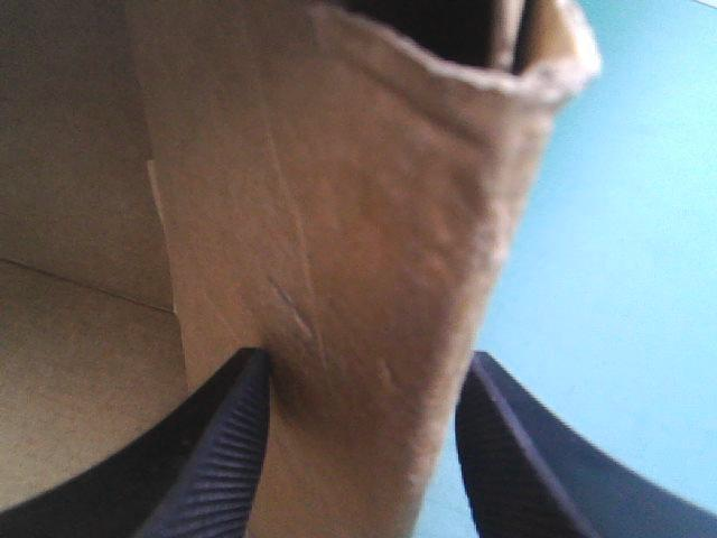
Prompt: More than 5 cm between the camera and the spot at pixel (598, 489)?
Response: Yes

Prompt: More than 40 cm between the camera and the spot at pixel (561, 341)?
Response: No

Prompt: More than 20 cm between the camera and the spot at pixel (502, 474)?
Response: No

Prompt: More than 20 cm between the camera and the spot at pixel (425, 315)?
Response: No

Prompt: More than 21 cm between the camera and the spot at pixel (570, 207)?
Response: Yes

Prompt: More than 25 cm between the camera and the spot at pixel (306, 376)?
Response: No

